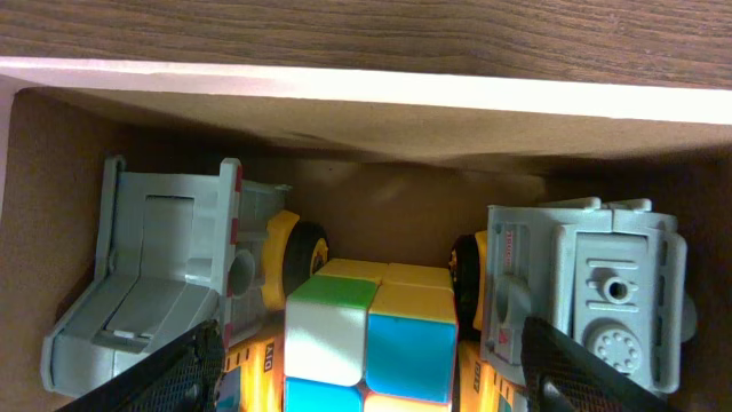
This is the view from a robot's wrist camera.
Tell me the along-axis distance from the gripper's tips to the coloured cube at (326, 313).
0.014 m
Tell me the along-axis distance from the gripper's tips to the box at (164, 109).
0.020 m
In the wrist camera image, what side-to-side and up-down translation aligns the tool tip with the box at (164, 109)?
left by 0.049 m, up by 0.055 m
